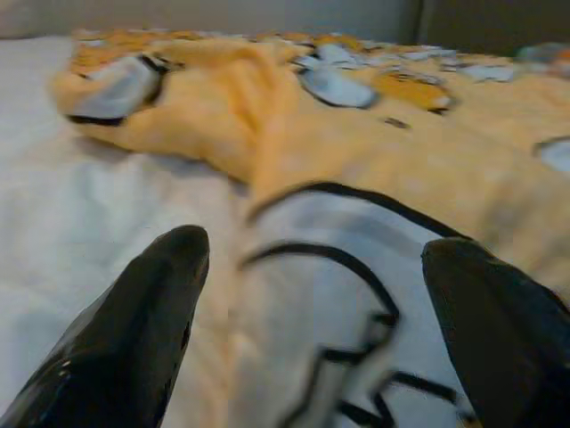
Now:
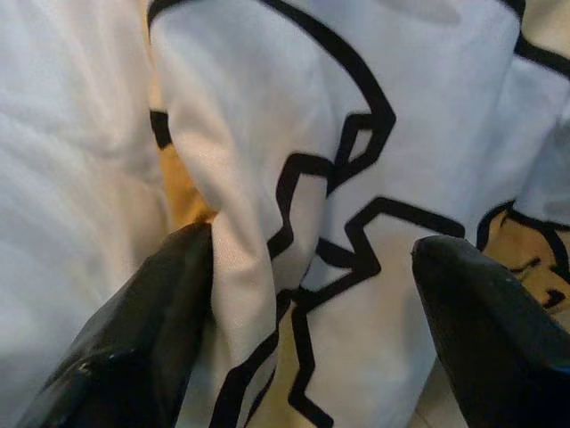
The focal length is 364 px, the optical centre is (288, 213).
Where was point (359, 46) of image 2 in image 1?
[386, 281]
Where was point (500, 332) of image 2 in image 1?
on the gripper
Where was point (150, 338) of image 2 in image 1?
on the gripper
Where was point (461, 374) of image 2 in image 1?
on the gripper
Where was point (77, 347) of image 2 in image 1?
on the gripper
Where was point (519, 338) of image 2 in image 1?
on the gripper
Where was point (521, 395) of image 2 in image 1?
on the gripper
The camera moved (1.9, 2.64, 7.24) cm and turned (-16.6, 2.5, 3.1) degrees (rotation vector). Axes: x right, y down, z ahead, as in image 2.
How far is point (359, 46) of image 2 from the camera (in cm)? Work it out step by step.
In image 1: (386, 281)
Lens distortion: small
Without the rotation = (386, 281) rotated by (16.6, -2.5, -3.1) degrees = (369, 170)
Parallax in y = 170 - 46 = 124 px
Pixels from centre = 170 - 213 = -43 px
Depth = (focal length × move down - pixels from centre × move ahead) / parallax = (364 × 2.64 - (-43) × 7.24) / 124 = (960.96 - (-311.32)) / 124 = 1272.28 / 124 = 10.3 cm
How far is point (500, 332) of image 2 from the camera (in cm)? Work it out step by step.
In image 1: it moves with the camera, so can't triangulate
Depth by eye ≈ 6.4 cm
